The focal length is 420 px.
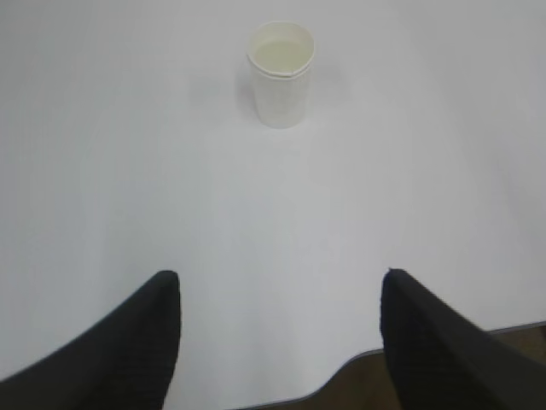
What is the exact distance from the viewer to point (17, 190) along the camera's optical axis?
34.4 centimetres

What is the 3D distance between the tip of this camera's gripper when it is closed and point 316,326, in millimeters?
171

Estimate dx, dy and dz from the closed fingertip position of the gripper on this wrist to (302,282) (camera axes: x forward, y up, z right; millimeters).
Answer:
(176, -33, 19)

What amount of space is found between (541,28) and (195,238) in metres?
0.438

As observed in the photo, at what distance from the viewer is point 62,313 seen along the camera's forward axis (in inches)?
11.24

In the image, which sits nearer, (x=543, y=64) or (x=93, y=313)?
(x=93, y=313)

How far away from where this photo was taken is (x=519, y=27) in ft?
1.522

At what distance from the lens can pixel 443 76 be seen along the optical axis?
16.49 inches

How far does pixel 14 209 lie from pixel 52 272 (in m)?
0.070

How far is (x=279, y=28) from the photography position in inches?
12.91

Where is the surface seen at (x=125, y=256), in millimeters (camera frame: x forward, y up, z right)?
(309, -48, -108)

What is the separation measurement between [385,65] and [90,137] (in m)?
0.293

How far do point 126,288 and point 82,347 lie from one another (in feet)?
0.749

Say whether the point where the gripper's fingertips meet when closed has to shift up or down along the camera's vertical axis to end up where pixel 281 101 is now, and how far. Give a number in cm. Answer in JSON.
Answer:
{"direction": "up", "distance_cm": 10.4}

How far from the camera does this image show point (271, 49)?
0.328 metres

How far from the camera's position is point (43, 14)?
1.590 ft

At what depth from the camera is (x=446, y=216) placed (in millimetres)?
326

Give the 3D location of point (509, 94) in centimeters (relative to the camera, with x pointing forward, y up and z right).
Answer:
(40.4, 9.2, 22.6)

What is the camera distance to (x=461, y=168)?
0.353 meters

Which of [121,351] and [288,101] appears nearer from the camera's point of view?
[121,351]

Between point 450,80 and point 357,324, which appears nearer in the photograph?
point 357,324

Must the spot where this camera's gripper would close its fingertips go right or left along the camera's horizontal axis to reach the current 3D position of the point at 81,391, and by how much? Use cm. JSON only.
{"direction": "left", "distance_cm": 3.2}

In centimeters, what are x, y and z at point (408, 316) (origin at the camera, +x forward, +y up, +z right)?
(9.7, -2.9, 3.1)

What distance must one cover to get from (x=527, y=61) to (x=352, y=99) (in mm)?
190

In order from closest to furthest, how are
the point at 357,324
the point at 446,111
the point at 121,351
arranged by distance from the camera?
the point at 121,351 < the point at 357,324 < the point at 446,111

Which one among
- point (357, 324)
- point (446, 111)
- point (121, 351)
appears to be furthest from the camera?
point (446, 111)

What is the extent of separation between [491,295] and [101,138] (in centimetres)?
33.5
